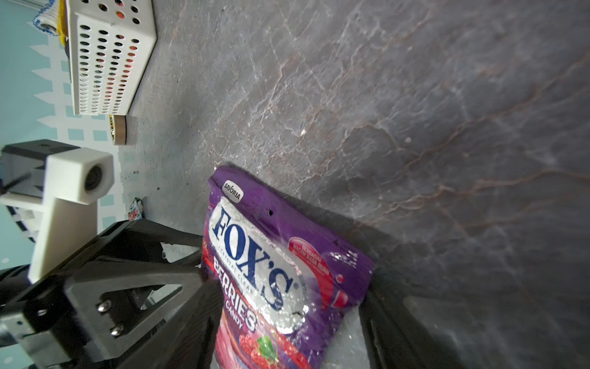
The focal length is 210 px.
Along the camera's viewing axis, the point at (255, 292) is 11 centimetres out.
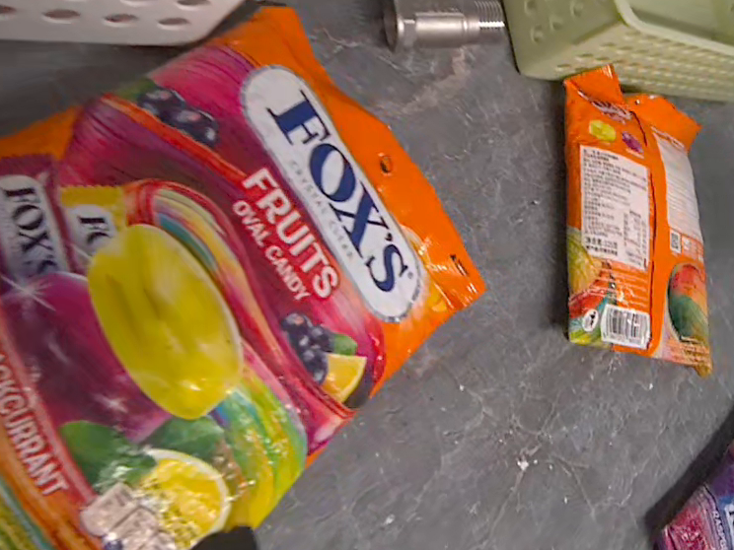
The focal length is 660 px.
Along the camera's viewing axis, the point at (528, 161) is 35 centimetres out.
